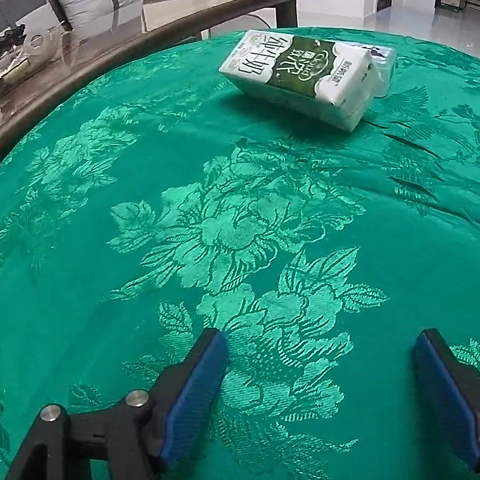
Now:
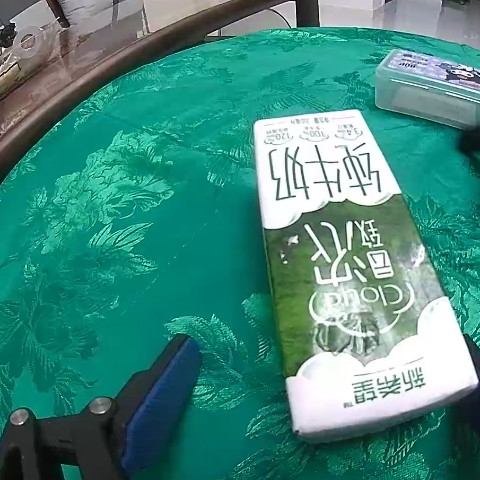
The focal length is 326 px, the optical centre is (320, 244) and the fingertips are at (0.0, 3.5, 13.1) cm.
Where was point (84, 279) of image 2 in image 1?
[67, 192]
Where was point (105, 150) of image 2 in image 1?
[95, 119]
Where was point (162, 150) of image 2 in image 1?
[133, 116]
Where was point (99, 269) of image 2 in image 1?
[79, 185]
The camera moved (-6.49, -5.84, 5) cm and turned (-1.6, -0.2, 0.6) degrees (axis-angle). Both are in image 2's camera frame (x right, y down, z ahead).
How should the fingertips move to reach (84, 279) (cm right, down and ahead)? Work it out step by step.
In image 1: (67, 192)
Lens distortion: too large to triangulate
Estimated depth ≈ 13.2 cm
Right of the camera ≈ -11.9 cm
Down from the camera ≈ 1.7 cm
From the fingertips = (right, down, depth) - fingertips = (-11.9, 1.7, 13.2) - (0.0, 3.5, 13.1) = (-11.9, -1.8, 0.1) cm
Between the fingers? no
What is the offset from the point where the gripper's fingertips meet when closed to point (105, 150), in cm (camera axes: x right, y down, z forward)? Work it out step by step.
In image 1: (95, 119)
Lens distortion: too large to triangulate
Estimated depth ≈ 19.7 cm
Right of the camera ≈ -16.0 cm
Down from the camera ≈ -7.0 cm
From the fingertips = (right, down, depth) - fingertips = (-16.0, -7.0, 19.7) - (0.0, 3.5, 13.1) = (-16.0, -10.5, 6.6) cm
Between the fingers? no
